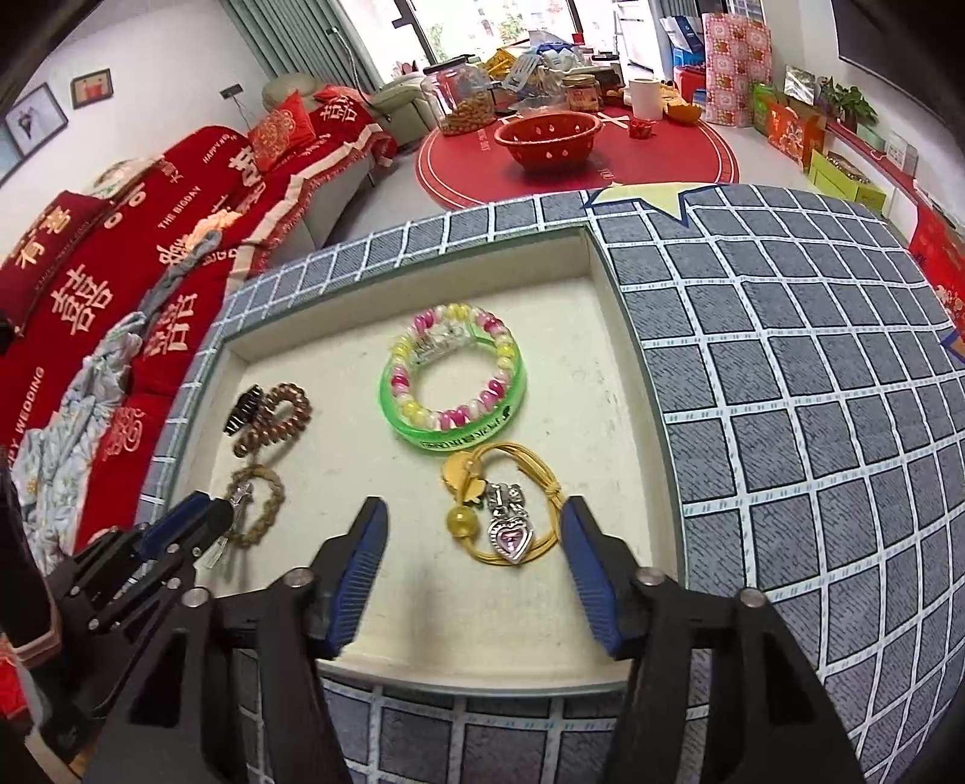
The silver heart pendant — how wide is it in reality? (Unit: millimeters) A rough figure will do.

17 mm

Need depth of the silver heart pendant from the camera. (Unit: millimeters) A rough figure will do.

141 mm

